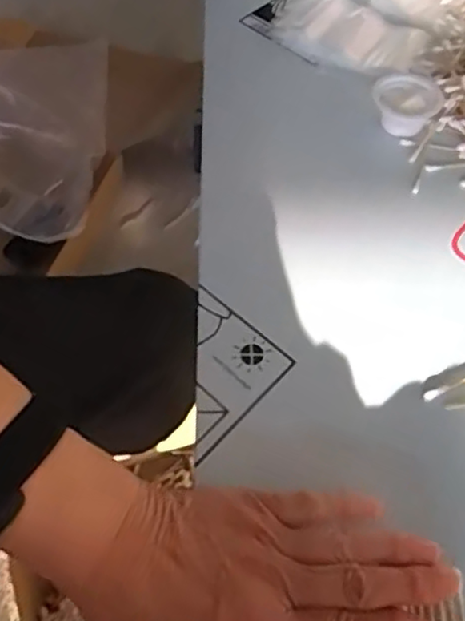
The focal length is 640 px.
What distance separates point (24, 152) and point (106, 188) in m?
0.150

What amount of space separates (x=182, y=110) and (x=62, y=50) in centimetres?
21.4

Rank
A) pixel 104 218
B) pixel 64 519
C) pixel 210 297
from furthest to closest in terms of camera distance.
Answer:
pixel 104 218
pixel 210 297
pixel 64 519

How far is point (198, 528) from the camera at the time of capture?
0.321 meters

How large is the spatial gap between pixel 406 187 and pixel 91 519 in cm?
31.3

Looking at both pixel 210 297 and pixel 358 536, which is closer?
pixel 358 536

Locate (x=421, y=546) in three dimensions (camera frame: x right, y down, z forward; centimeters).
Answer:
(9.2, 11.2, 32.1)

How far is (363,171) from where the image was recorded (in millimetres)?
475

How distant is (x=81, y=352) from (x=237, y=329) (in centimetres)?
11.1

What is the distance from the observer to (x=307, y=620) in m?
0.304

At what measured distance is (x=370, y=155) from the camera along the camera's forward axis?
0.477 metres

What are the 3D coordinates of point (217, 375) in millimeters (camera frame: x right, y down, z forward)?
(-8, 37, 396)

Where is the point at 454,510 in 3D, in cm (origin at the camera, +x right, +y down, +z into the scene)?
(12.1, 10.7, 35.5)

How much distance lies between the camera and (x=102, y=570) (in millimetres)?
295

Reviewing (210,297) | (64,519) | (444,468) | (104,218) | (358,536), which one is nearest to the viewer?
(64,519)

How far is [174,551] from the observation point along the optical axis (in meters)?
0.310

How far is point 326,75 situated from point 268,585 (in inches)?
15.30

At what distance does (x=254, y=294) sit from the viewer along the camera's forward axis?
16.46 inches

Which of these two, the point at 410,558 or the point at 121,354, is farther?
the point at 121,354

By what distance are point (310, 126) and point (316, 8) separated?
144 mm

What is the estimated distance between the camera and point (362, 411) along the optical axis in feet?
1.259

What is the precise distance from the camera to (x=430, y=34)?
0.543 meters

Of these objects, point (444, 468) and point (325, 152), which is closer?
point (444, 468)
